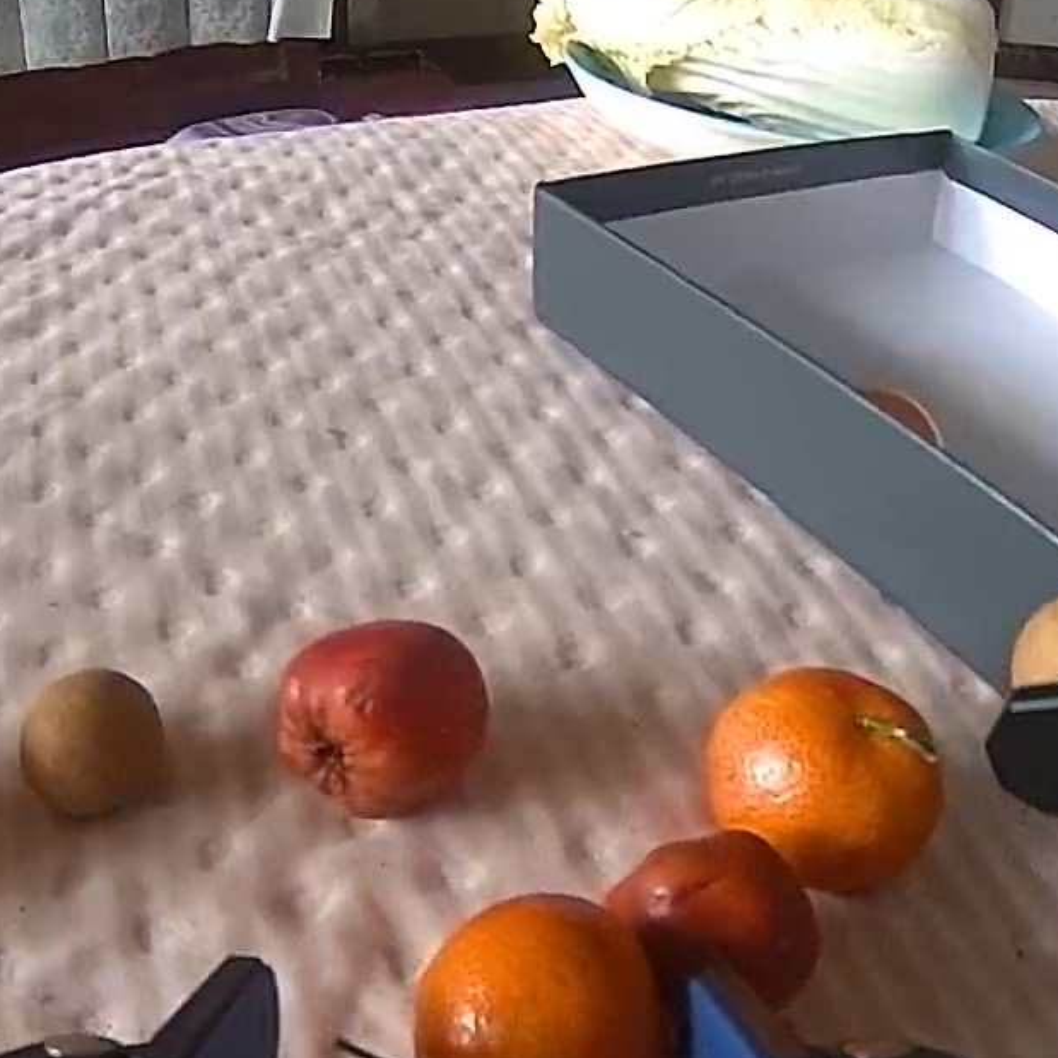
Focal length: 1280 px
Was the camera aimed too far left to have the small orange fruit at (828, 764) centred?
yes
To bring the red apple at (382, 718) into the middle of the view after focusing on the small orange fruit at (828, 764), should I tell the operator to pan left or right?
left
